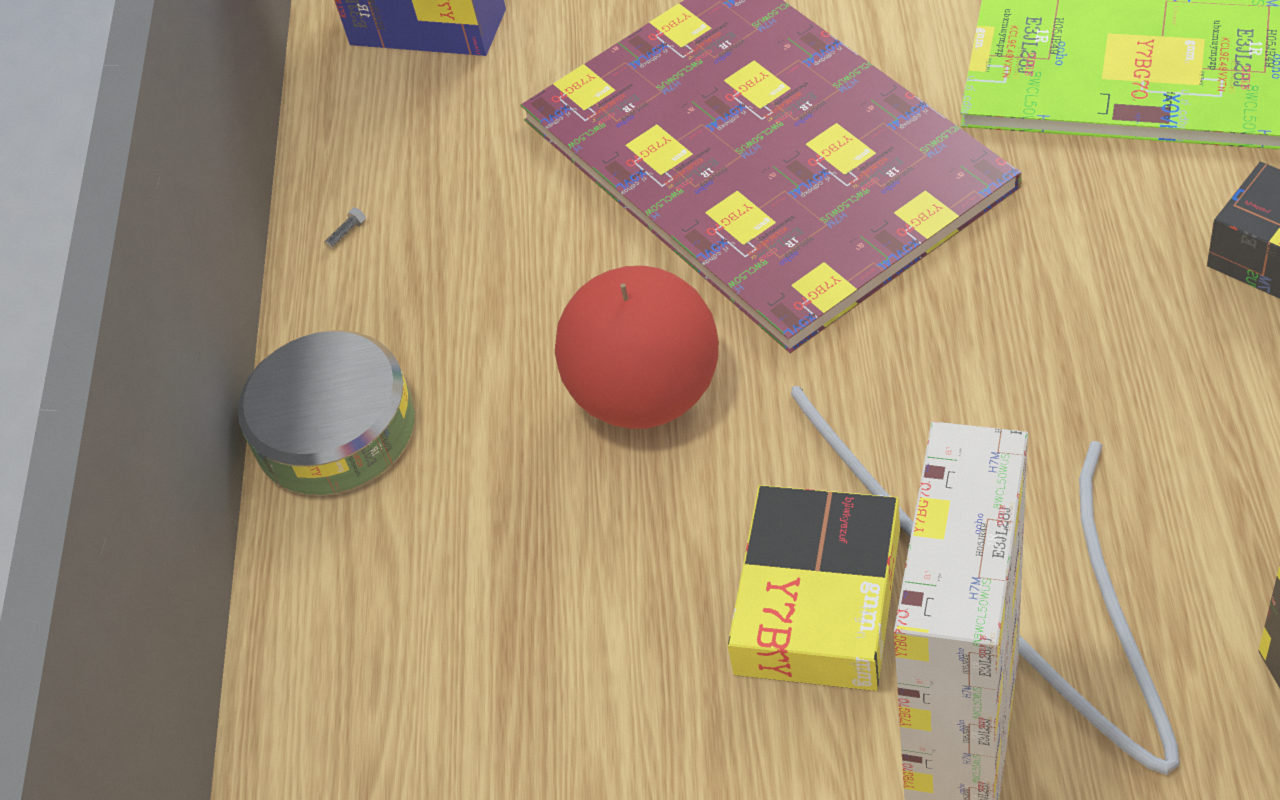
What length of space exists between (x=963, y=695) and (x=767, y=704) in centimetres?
17.4

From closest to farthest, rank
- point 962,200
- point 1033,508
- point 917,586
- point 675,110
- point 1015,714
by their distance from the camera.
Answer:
point 917,586, point 1015,714, point 1033,508, point 962,200, point 675,110

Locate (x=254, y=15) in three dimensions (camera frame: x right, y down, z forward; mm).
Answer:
(-223, -223, 1100)

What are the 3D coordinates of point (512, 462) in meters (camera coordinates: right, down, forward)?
(-0.064, 0.031, 0.953)

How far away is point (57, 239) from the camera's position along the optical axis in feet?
6.957

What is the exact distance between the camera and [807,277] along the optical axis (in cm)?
98.2

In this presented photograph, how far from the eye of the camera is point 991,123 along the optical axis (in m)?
1.043

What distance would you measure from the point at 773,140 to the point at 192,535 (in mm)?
385

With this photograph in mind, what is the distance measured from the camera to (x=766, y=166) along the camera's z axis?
1.033 metres

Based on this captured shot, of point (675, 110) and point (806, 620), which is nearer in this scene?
point (806, 620)

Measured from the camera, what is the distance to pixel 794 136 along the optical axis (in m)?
1.044

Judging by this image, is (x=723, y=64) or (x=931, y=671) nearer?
(x=931, y=671)

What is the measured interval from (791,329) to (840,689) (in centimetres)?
20.0

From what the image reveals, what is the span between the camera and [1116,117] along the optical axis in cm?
102.2

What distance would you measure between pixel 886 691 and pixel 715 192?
12.16 inches

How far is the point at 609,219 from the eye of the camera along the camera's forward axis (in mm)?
1043

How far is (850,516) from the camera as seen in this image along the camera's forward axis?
2.862 ft
